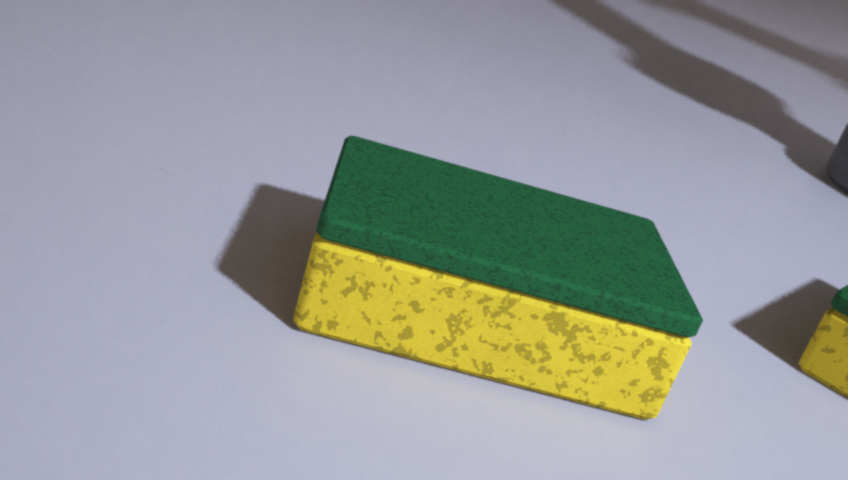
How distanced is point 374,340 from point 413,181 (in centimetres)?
4.8

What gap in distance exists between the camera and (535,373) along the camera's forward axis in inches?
9.02

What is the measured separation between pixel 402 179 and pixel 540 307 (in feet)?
0.178

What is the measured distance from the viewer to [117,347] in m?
0.201

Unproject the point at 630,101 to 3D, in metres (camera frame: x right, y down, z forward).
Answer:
(0.128, -0.086, 0.569)

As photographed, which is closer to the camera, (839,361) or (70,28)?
(839,361)

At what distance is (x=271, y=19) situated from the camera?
497mm

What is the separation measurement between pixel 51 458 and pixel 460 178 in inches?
5.36

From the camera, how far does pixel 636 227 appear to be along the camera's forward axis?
26.8 cm

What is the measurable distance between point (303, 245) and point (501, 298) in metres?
0.074

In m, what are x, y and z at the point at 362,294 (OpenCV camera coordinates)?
(-0.015, 0.013, 0.221)

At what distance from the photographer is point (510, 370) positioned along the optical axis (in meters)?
0.229

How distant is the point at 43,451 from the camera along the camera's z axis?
0.167 metres

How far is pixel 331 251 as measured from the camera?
21.7 cm

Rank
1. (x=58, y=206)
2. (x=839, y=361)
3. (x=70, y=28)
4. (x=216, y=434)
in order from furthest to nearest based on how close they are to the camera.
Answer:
(x=70, y=28)
(x=839, y=361)
(x=58, y=206)
(x=216, y=434)

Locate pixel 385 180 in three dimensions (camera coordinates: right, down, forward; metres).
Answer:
(-0.010, -0.016, 0.244)

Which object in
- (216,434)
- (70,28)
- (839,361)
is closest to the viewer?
(216,434)

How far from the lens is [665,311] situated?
0.727 ft

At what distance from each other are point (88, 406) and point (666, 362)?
134 mm

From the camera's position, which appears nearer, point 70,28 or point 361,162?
point 361,162

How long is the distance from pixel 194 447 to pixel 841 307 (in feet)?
0.648

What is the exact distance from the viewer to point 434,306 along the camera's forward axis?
0.222 metres

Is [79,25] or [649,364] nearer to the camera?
[649,364]
